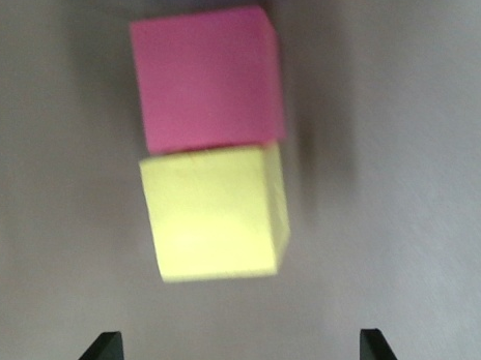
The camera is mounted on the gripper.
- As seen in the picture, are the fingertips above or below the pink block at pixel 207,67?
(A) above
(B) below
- B
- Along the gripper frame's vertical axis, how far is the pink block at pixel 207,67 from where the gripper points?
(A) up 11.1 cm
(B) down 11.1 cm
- A
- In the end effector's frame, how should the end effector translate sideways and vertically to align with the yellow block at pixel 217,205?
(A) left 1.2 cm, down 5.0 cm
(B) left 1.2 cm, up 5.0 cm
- B
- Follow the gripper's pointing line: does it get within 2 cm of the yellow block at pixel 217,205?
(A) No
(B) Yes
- A
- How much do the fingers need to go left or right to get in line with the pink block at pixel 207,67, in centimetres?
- left 1.6 cm
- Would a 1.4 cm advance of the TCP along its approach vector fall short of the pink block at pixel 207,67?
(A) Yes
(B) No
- A
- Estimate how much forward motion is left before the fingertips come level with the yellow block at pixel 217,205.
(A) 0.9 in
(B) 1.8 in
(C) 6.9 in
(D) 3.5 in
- A
